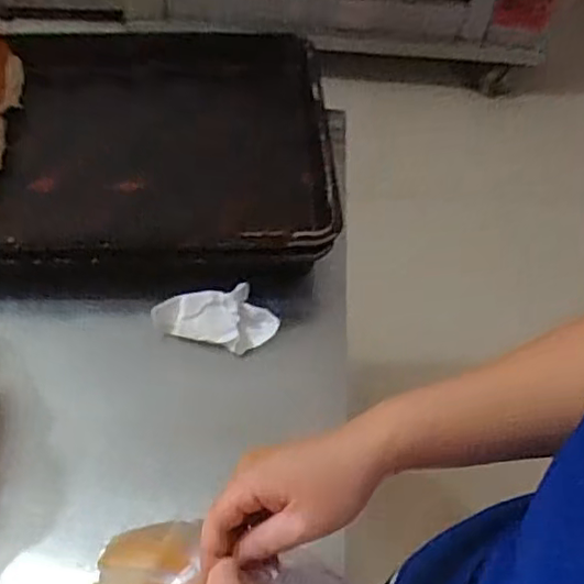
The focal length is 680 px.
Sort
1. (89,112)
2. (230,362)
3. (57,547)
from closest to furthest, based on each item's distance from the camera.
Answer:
(57,547), (230,362), (89,112)

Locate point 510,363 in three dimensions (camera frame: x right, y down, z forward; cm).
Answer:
(13.9, 5.0, 45.4)

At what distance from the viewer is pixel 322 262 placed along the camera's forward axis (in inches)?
31.97

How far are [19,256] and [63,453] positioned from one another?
0.776 ft

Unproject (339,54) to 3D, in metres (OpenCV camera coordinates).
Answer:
(0.126, -0.701, 2.211)

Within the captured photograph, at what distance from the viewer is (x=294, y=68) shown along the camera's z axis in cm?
108.2

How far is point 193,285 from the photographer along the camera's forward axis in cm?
78.7

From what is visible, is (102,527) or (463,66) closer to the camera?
(102,527)

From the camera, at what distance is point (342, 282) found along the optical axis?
0.829 m

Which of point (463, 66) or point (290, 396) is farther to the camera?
point (463, 66)

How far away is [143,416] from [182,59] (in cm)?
54.9

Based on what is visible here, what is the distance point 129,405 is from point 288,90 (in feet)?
1.956

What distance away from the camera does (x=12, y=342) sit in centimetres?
72.2

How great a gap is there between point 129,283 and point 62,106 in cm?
36.6

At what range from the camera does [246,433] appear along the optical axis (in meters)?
0.730

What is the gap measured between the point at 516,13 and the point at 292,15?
661mm

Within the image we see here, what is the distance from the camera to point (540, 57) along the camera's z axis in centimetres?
237.1

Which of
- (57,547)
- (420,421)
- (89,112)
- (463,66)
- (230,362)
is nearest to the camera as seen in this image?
(420,421)

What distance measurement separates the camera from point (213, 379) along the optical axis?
0.752 metres

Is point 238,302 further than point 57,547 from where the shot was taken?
Yes

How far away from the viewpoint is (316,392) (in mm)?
790

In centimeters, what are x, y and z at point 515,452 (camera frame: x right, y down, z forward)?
(14.5, 10.9, 45.4)

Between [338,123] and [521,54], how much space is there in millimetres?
1517
